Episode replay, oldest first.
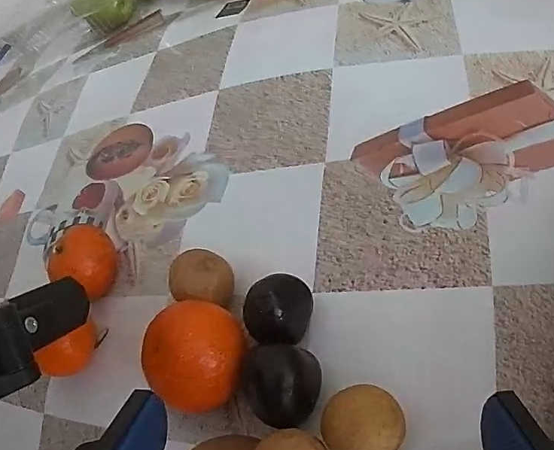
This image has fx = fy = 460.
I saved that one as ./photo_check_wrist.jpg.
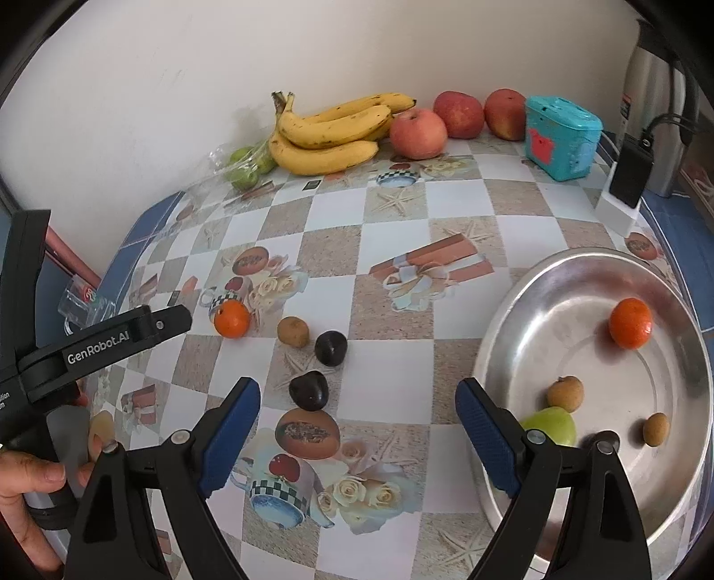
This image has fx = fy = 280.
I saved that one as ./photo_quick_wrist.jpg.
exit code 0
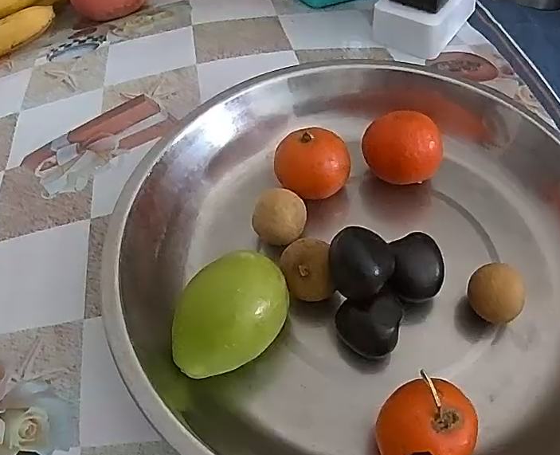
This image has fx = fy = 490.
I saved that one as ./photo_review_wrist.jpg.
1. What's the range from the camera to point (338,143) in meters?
0.235 metres
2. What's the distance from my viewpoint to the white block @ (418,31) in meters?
0.315 metres
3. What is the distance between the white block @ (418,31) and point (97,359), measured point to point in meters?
0.290 metres
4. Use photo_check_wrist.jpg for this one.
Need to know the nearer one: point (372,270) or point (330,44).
Point (372,270)
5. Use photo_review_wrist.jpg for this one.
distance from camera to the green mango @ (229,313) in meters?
0.177 metres
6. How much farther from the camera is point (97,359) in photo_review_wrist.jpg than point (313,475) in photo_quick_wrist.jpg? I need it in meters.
0.033 metres
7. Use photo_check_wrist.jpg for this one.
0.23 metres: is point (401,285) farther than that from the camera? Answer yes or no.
No
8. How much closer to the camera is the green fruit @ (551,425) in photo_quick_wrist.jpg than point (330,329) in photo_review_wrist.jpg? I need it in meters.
0.089 metres
